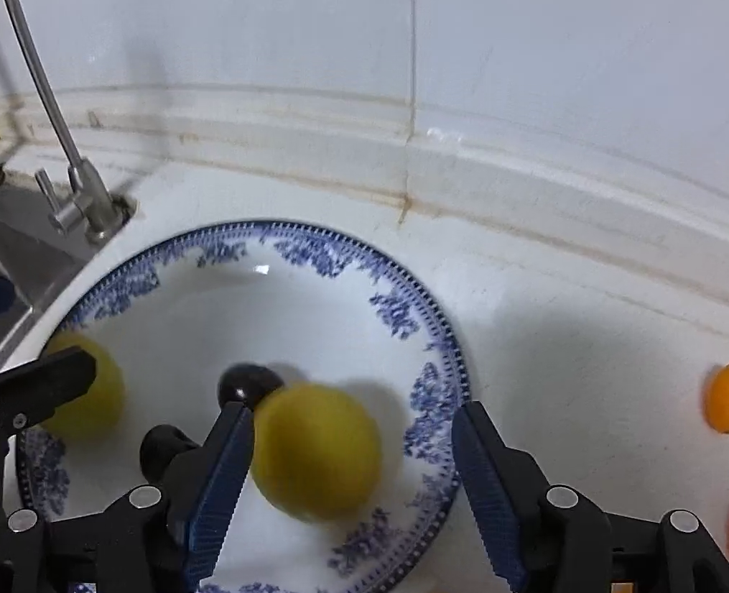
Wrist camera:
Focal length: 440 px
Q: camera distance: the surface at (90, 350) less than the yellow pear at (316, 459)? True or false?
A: False
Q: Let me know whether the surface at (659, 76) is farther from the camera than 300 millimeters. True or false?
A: False
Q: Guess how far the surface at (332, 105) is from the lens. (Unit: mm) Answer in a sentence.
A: The distance between the camera and the surface at (332, 105) comes out to 262 millimeters.
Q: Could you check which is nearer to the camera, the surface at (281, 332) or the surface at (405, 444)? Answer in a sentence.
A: Between the surface at (281, 332) and the surface at (405, 444), the one more in the foreground is the surface at (405, 444).
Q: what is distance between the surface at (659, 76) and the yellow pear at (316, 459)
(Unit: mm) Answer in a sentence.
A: The distance of the surface at (659, 76) from the yellow pear at (316, 459) is about 230 millimeters.
